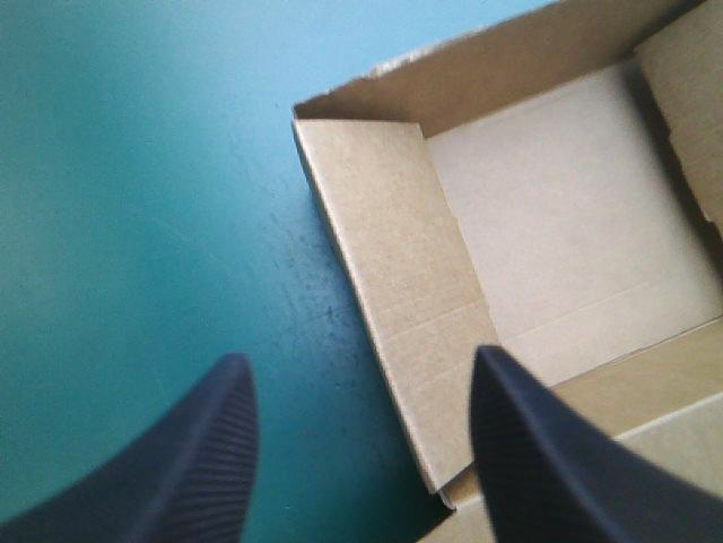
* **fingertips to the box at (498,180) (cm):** 28.4
